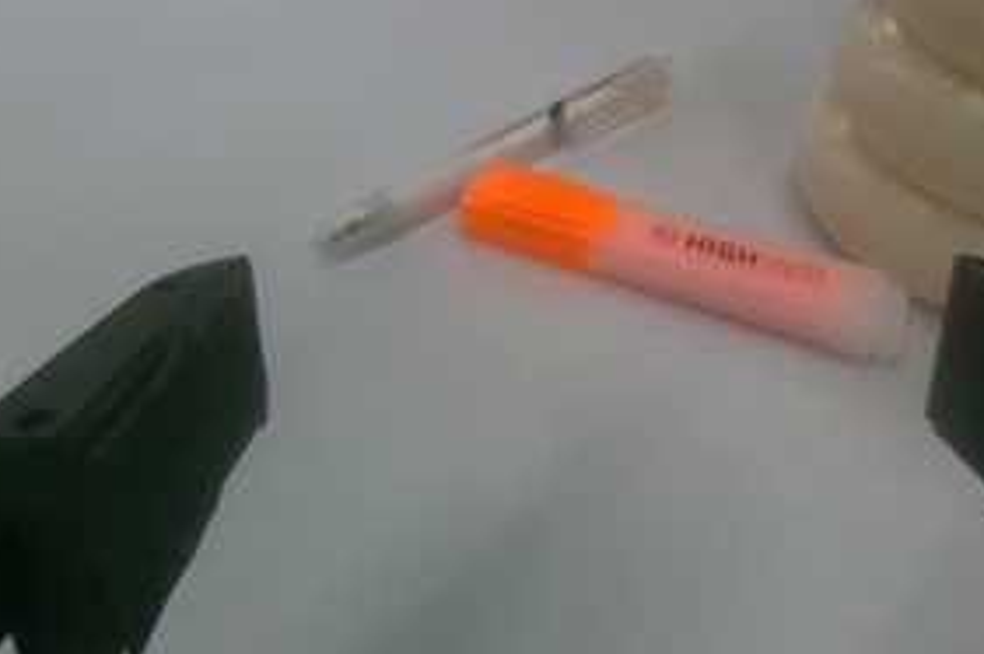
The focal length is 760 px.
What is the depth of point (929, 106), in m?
0.180
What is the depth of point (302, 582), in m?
0.151
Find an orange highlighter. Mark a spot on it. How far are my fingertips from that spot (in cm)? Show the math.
Where the fingertips would meet: pixel (583, 292), depth ≈ 11.4 cm
Orange highlighter: pixel (810, 295), depth ≈ 19.2 cm
Ahead = object depth - fingertip depth = 19.2 - 11.4 = 7.8 cm
Right of the fingertips ≈ 6.4 cm
Down from the fingertips ≈ 0.6 cm
Distance = sqrt(ahead^2 + right^2 + down^2) = sqrt(7.8^2 + 6.4^2 + 0.6^2) = 10.1 cm
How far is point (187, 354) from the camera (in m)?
0.075
